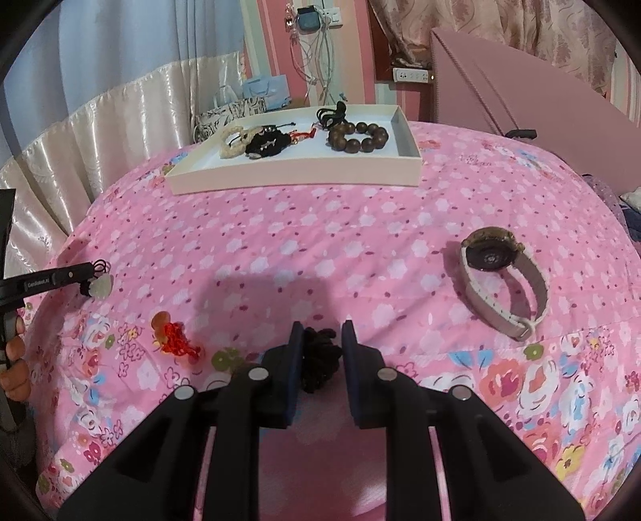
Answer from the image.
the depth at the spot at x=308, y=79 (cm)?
84.0
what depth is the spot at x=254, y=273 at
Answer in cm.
18.4
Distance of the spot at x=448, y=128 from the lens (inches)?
13.5
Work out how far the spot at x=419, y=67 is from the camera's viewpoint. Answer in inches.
27.7
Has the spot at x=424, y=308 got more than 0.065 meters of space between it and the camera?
Yep.
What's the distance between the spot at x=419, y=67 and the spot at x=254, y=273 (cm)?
105.4
